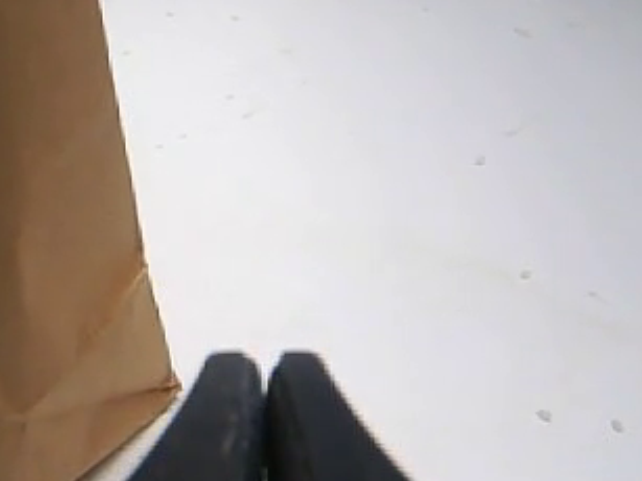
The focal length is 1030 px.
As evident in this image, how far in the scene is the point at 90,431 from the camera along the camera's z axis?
333mm

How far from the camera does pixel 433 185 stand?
1.548 feet

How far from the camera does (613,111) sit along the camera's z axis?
1.726 ft

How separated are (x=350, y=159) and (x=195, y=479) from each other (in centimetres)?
40.7

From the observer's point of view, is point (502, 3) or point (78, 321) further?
point (502, 3)

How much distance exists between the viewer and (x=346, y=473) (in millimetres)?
88

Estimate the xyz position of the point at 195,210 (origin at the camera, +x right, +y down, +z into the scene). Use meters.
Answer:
(-0.056, -0.013, 0.455)

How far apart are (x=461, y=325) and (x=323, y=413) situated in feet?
0.990

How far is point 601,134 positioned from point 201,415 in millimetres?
440

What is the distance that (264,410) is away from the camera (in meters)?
0.101

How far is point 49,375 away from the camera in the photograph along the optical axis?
11.97 inches

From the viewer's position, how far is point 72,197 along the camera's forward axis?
29.4 centimetres

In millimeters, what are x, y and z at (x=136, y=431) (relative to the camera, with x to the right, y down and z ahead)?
(-63, 66, 353)

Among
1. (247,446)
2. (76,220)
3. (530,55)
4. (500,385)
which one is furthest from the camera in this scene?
(530,55)

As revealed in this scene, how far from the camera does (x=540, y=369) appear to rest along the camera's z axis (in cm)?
37.9

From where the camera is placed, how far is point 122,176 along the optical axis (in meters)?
0.320

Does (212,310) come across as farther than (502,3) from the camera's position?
No

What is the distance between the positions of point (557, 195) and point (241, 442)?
1.284 feet

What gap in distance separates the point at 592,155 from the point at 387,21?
0.171 metres

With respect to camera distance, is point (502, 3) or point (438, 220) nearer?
point (438, 220)

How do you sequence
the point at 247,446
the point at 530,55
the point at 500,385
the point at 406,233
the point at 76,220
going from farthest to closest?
the point at 530,55 → the point at 406,233 → the point at 500,385 → the point at 76,220 → the point at 247,446

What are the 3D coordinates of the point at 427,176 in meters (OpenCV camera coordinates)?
(0.049, -0.030, 0.478)

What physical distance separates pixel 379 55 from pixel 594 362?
25.1 centimetres
